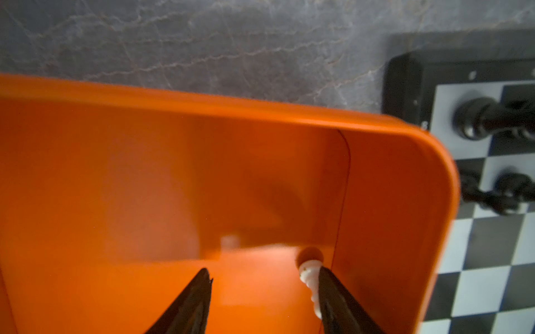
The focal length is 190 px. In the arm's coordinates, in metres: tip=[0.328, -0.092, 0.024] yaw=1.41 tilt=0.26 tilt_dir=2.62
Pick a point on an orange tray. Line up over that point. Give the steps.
Orange tray: pixel (153, 184)
Where the gripper would land: (261, 256)
Gap right in the image ≈ -0.055 m
Gap up in the image ≈ 0.042 m
Image right, in the arm's axes = (cos(yaw), sin(yaw)) = (cos(1.41), sin(1.41)) = (0.160, 0.987)
Image up, in the arm's axes = (-sin(yaw), cos(yaw)) = (-0.987, 0.160)
Move = gap right * image right + gap up * image up = -0.055 * (0.160, 0.987) + 0.042 * (-0.987, 0.160) = (-0.050, -0.048) m
Target = tip + move = (0.328, -0.092) + (-0.050, -0.048) = (0.278, -0.140) m
Distance to move = sqrt((-0.050)^2 + (-0.048)^2) = 0.069 m
Lined up before the move (within 0.02 m)? 0.069 >= 0.02, so no
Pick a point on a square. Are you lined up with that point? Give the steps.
Square: pixel (482, 283)
Where the gripper would land: (261, 256)
Gap right in the image ≈ 0.130 m
Gap up in the image ≈ -0.017 m
Image right, in the arm's axes = (cos(yaw), sin(yaw)) = (cos(1.41), sin(1.41)) = (0.160, 0.987)
Image up, in the arm's axes = (-sin(yaw), cos(yaw)) = (-0.987, 0.160)
Move = gap right * image right + gap up * image up = 0.130 * (0.160, 0.987) + (-0.017) * (-0.987, 0.160) = (0.038, 0.126) m
Target = tip + move = (0.328, -0.092) + (0.038, 0.126) = (0.366, 0.034) m
Distance to move = sqrt(0.038^2 + 0.126^2) = 0.132 m
Lined up (within 0.02 m)? 0.132 >= 0.02, so no
